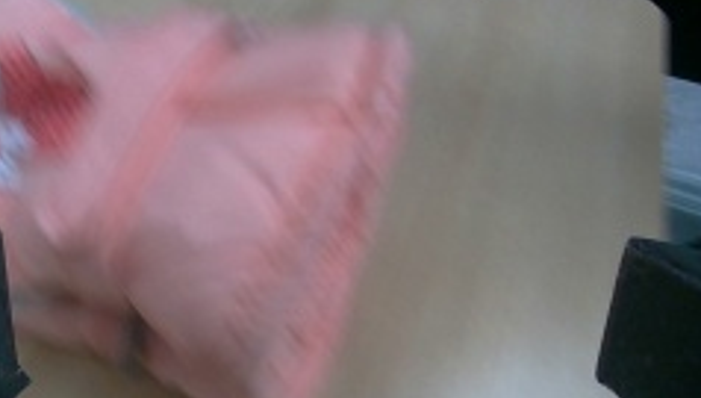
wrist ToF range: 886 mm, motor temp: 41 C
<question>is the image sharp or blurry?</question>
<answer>Blurry, looks like motion blur</answer>
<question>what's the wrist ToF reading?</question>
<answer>The wrist ToF reads 886 mm.</answer>
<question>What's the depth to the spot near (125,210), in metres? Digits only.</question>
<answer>0.154</answer>
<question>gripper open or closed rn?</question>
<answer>It looks open, with dark fingers far apart at the left and right edges.</answer>
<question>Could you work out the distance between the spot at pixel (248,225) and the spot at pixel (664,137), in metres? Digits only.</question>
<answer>0.233</answer>
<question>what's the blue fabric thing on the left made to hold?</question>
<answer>It's pink, not blue; contents unclear</answer>
